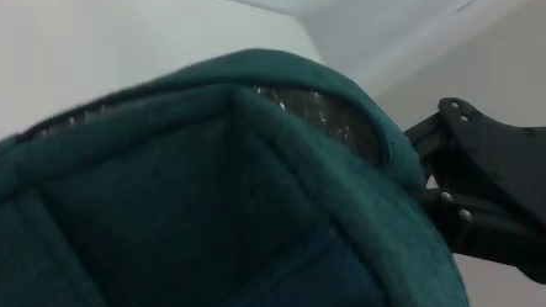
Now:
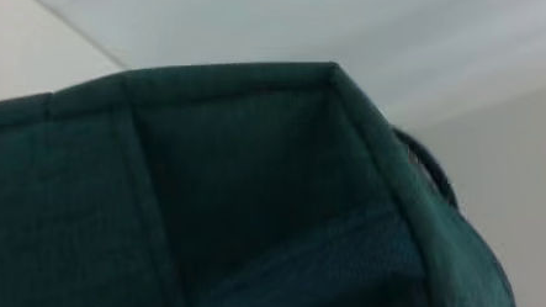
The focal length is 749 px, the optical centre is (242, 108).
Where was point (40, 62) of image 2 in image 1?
[182, 37]
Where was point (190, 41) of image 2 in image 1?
out of view
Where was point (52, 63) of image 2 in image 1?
[193, 33]
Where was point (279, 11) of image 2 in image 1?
out of view
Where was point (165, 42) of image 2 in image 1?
out of view
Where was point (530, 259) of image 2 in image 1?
out of view
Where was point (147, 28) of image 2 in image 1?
out of view
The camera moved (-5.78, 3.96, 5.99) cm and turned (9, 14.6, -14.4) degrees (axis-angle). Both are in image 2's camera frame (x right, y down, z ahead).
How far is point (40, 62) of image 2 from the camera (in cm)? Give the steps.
Same point in image 1: (182, 37)
Lens distortion: small
Without the rotation = (182, 37) rotated by (-9, -14.6, 14.4) degrees = (-10, 116)
Shift in y = 116 − 62 = 54 px
Pixels from centre = 116 − 108 = 8 px
Depth = (focal length × move down − pixels from centre × move ahead) / shift = (749 × 3.96 − 8 × 5.99) / 54 = (2966.04 − 47.92) / 54 = 2918.12 / 54 = 54.0 cm
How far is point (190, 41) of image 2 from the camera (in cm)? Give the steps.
Same point in image 1: out of view, so can't triangulate
Depth by eye ≈ 73.1 cm
